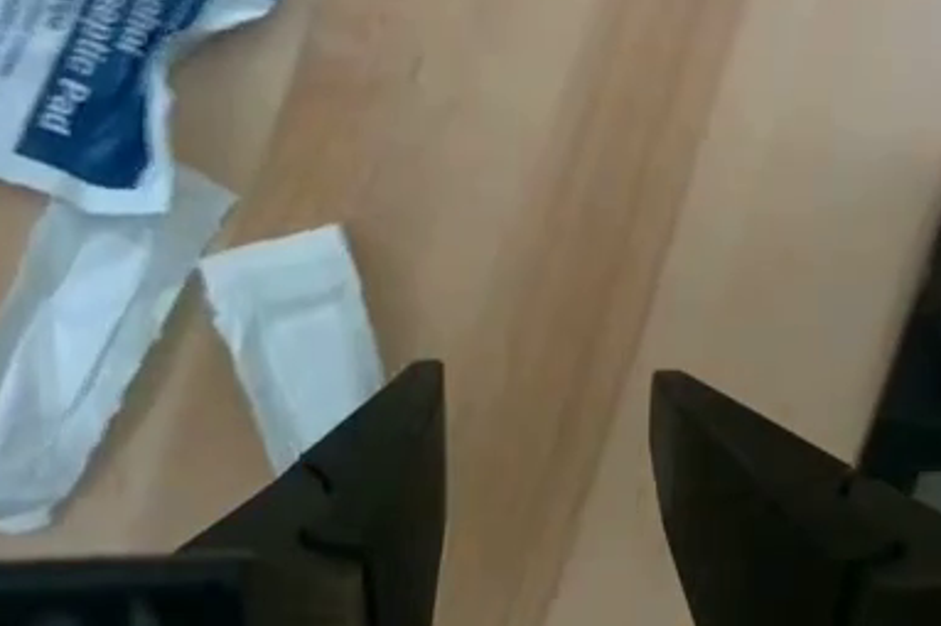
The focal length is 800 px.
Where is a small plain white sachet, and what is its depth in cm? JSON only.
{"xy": [288, 332], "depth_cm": 12.6}
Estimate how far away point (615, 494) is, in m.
0.158
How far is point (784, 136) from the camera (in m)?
0.158
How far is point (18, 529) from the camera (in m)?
0.119
